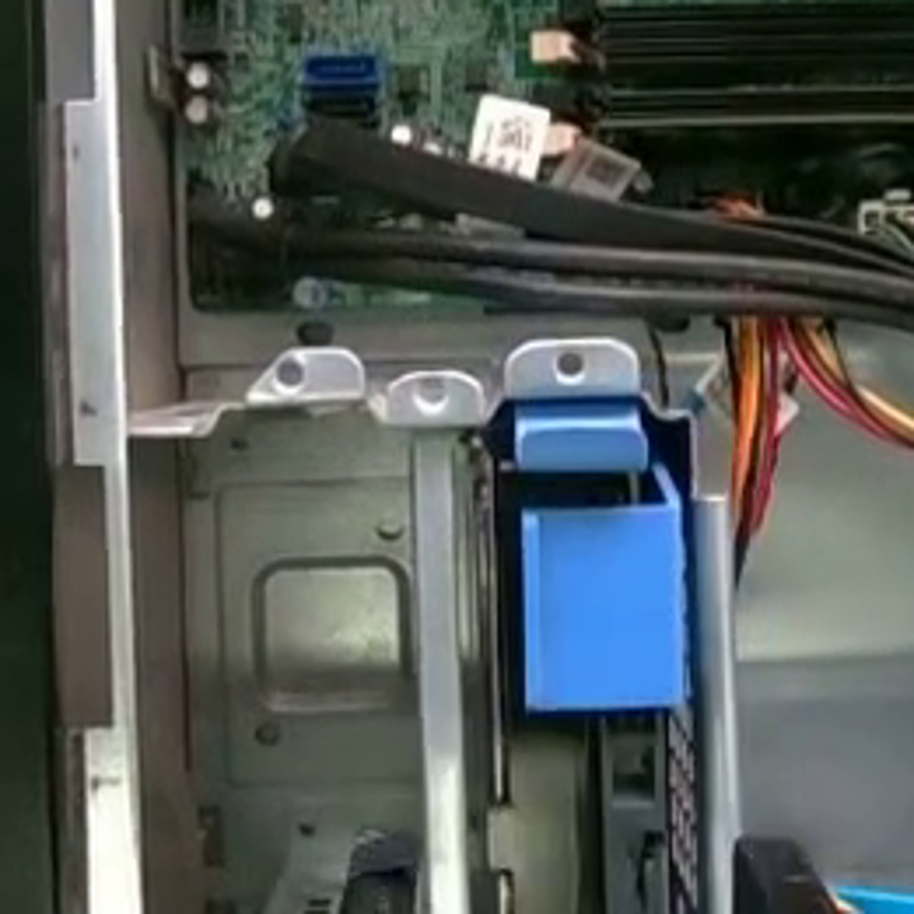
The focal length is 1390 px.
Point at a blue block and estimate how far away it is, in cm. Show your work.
Position in the image: (607, 569)
Opposite edges: (602, 511), (608, 710)
Span in the image = √((608 − 602)² + (710 − 511)²) = 199 px
Actual span ≈ 2.6 cm
Distance from the camera = focal length × actual span / span in the image = 1390 × 2.6 / 199 = 18.2 cm
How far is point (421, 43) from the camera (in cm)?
31.8
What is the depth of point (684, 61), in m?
0.312
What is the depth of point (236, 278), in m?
0.306
